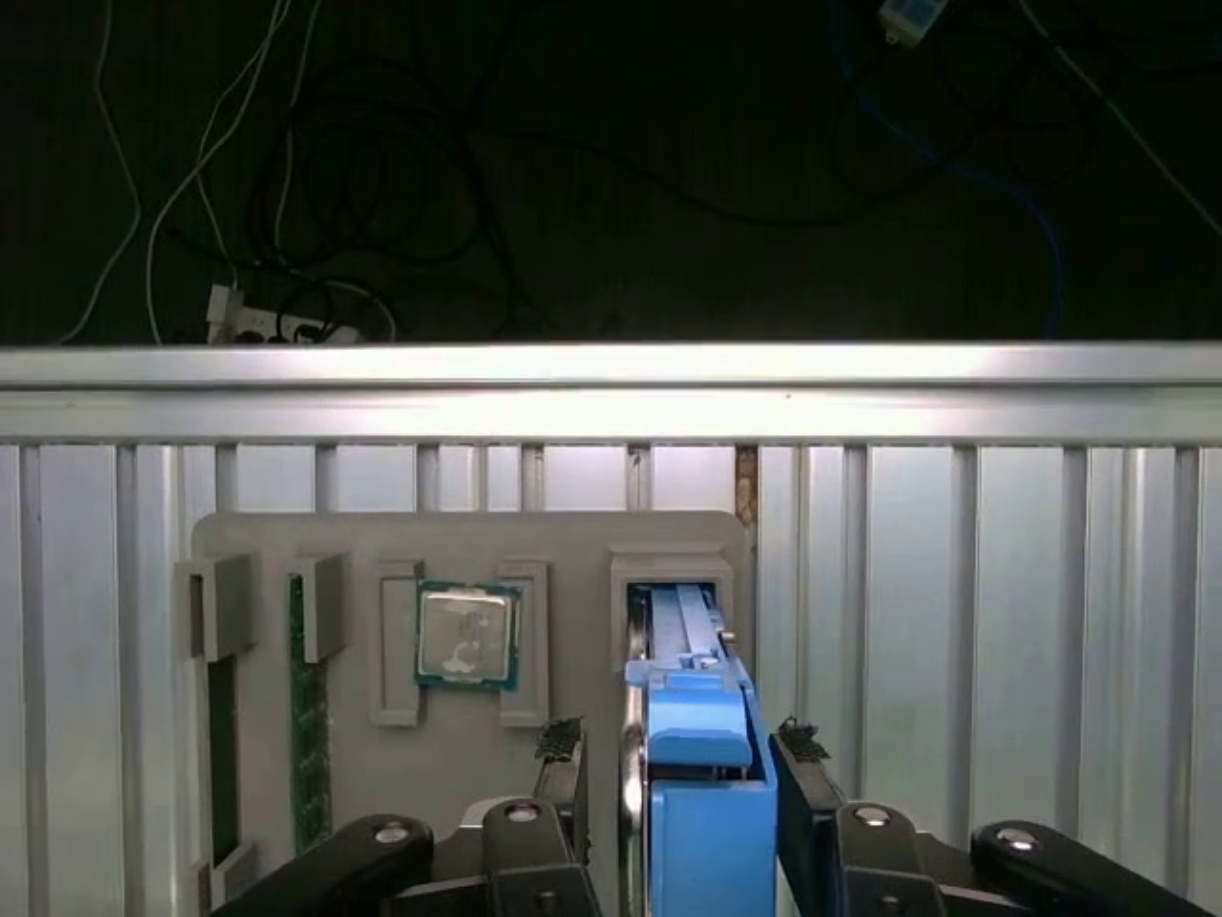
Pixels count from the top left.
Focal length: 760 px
- width (the processor): 0.036 m
- farther item, the grey parts tray vs the disk: the grey parts tray
- measured distance the disk at column 701, row 763 to the memory stick at column 308, row 707: 0.192 m
